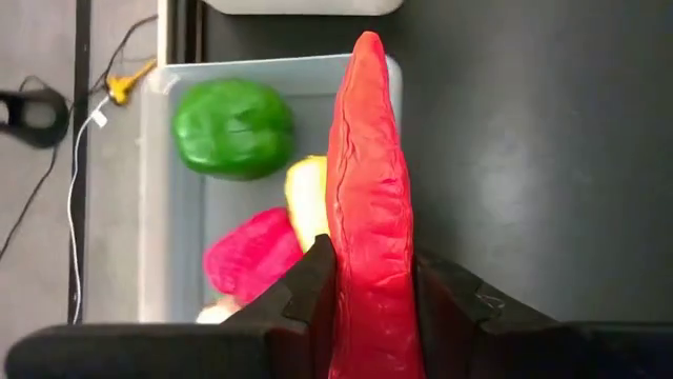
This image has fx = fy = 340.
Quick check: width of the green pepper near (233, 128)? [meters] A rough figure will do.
Approx. 0.09 m

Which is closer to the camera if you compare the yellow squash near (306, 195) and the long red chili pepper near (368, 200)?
The long red chili pepper

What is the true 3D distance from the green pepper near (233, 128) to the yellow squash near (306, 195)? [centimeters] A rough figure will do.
Approx. 7 cm

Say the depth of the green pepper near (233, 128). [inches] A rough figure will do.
Approx. 9 in

